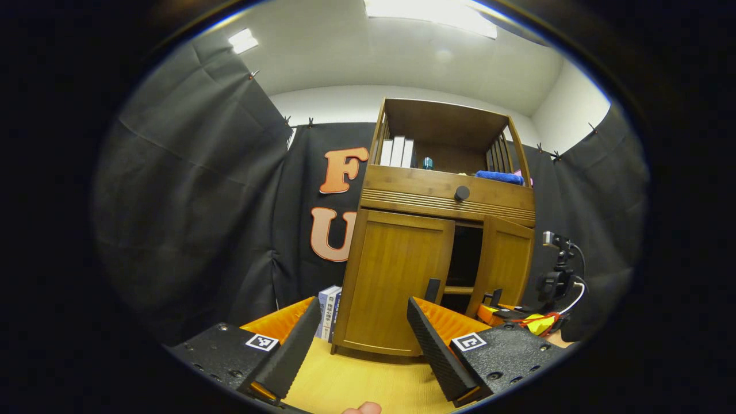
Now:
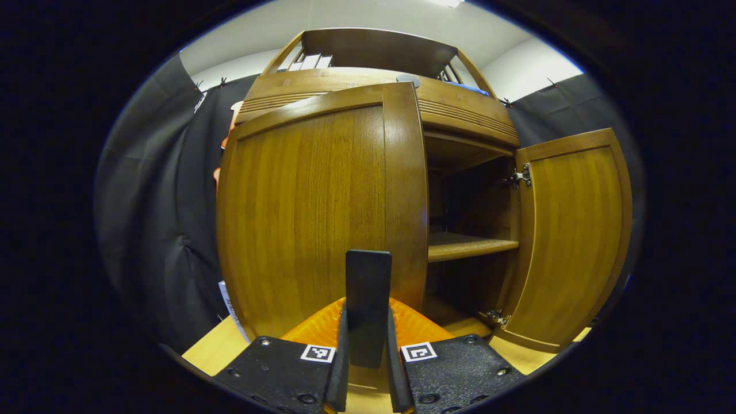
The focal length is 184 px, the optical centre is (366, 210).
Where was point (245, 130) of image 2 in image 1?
[373, 217]
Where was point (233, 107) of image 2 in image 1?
[327, 155]
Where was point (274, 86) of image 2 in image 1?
[383, 181]
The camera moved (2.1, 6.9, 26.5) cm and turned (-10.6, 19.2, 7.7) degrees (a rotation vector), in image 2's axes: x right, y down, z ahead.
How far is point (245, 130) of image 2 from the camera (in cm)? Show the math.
Match in image 1: (373, 217)
Lens distortion: too large to triangulate
Estimated depth ≈ 19.3 cm
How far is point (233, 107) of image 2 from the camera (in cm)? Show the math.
Match in image 1: (327, 155)
Lens distortion: too large to triangulate
Estimated depth ≈ 59.3 cm
